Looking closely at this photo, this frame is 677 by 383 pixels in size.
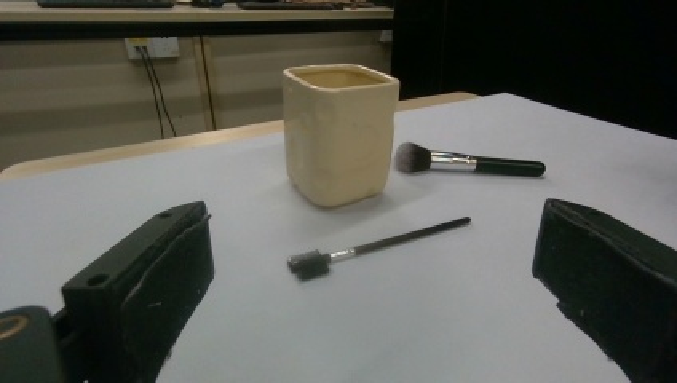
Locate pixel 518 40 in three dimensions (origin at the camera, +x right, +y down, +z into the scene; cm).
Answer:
(59.9, -50.6, 115.3)

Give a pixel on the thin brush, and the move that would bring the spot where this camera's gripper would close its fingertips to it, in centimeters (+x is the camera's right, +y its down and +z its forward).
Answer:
(376,244), offset (1.9, 3.4, 15.8)

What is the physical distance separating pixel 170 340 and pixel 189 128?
1531 mm

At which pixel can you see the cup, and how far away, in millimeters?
[340,133], 270 millimeters

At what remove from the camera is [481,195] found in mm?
345

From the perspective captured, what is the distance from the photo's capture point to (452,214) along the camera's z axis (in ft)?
1.028

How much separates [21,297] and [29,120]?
1.269m

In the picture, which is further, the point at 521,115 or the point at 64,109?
the point at 64,109

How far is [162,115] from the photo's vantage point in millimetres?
1358

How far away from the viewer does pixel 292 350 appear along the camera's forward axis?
0.631 ft

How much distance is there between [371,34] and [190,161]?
63.87 inches

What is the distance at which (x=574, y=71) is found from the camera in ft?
3.300

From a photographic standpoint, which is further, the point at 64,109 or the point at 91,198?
the point at 64,109

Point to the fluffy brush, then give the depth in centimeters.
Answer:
[471,161], 37.8 centimeters

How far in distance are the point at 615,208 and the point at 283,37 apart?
4.814 ft

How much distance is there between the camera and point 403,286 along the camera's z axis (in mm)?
236

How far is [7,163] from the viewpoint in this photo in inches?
45.33

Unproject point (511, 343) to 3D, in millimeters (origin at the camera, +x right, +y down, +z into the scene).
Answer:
(100, 89, 201)

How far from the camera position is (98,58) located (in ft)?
3.839

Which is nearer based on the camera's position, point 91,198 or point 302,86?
point 302,86
